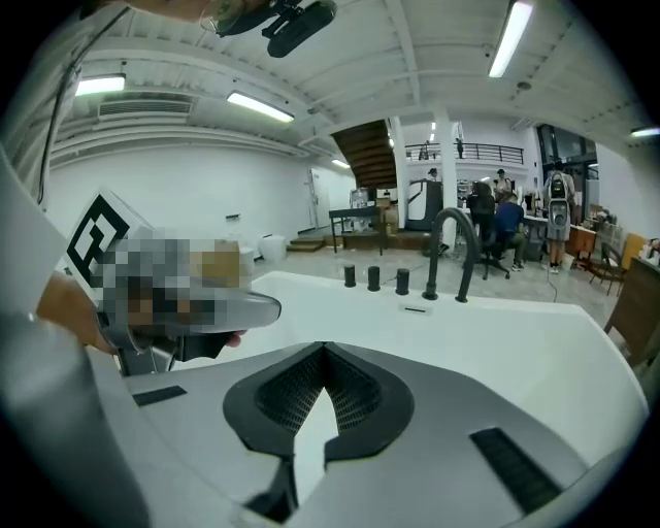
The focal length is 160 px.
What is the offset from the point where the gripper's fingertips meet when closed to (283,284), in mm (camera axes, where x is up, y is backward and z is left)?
(-44, -632, 215)

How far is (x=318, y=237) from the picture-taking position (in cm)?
373.4

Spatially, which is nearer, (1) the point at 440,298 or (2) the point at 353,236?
(1) the point at 440,298

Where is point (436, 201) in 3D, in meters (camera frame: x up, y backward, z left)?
(1.221, -2.572, -2.102)

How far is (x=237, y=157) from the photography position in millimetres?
2520

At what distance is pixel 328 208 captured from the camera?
212.63 inches

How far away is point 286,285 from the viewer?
0.726 metres

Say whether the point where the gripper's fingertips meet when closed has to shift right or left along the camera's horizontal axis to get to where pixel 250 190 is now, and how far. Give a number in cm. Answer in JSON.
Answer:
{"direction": "left", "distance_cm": 164.2}

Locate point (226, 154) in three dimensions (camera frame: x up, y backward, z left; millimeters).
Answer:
(2116, -2314, 1966)

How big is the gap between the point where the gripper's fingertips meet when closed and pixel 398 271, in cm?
44.8

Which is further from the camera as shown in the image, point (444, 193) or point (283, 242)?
point (283, 242)

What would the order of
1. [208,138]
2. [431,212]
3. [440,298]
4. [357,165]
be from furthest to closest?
[357,165], [431,212], [208,138], [440,298]

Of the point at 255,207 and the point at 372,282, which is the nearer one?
the point at 372,282

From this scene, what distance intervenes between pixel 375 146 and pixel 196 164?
381.7cm

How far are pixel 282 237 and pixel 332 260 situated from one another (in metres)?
1.219

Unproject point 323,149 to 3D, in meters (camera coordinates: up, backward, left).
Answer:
(3.123, -3.672, 0.148)

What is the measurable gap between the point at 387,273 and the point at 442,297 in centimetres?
154.4

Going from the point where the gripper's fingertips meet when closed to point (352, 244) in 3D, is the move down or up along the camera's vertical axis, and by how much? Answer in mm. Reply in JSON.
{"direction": "up", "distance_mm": 471}

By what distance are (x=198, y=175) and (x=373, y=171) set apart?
4147 millimetres

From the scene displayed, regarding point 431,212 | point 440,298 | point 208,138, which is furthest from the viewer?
point 431,212

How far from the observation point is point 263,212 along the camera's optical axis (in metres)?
3.248

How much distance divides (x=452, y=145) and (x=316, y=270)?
3.095m

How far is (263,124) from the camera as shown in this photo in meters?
2.294

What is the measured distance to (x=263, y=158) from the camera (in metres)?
3.023

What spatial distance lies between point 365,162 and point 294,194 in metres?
2.089

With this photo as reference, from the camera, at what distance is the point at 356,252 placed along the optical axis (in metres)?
3.019

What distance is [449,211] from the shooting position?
27.8 cm
